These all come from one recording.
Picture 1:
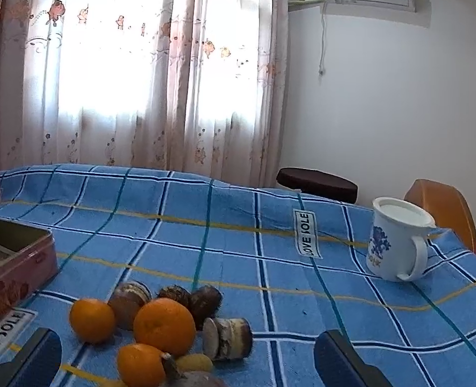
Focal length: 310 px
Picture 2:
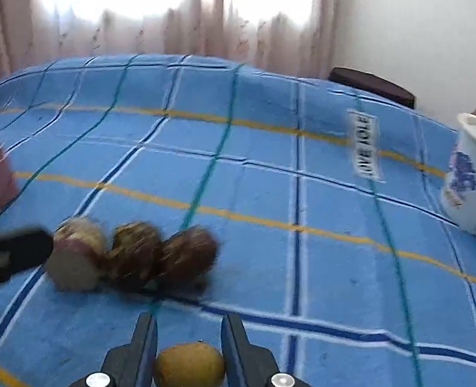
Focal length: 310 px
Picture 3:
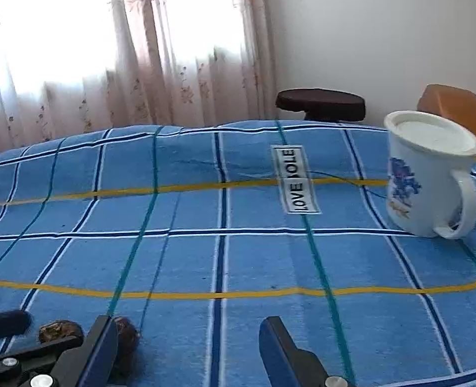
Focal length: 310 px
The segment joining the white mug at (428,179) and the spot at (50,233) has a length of 372 millimetres.
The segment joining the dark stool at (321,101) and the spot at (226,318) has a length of 1844 millimetres.
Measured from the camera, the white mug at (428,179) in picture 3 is 226 millimetres away.
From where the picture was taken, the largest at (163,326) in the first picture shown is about 192 millimetres away.
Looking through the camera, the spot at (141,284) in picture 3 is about 212 millimetres away.
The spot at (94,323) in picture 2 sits 134 millimetres from the camera.
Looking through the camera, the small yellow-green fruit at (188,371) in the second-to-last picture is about 92 millimetres away.
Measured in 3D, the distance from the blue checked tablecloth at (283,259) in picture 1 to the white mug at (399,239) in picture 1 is 163 millimetres.
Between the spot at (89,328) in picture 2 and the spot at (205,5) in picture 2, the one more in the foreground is the spot at (89,328) in picture 2.
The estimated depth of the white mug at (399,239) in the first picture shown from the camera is 370 millimetres.
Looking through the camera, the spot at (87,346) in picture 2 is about 122 millimetres away.
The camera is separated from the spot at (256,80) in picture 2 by 352 millimetres.
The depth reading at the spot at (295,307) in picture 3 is 184 millimetres.
